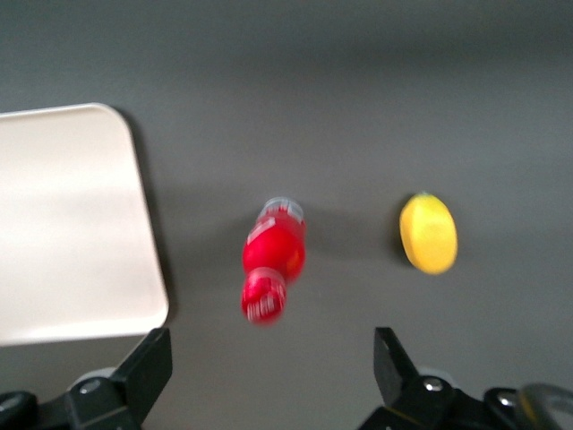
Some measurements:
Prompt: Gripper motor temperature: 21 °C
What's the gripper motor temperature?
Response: The gripper motor is at 21 °C.

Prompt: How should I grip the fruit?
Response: Close the fingers gently around its middle so it doesn't get squashed or roll away.

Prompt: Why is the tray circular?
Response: The tray isn't circular; it has straight sides and rounded corners.

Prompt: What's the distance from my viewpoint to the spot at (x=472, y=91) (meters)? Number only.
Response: 0.343

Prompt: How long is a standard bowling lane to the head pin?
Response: 60 feet, about 18 metres

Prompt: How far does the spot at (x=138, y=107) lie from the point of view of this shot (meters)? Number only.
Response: 0.351

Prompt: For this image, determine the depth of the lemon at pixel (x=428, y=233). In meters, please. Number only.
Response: 0.334

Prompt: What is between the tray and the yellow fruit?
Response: A red bottle

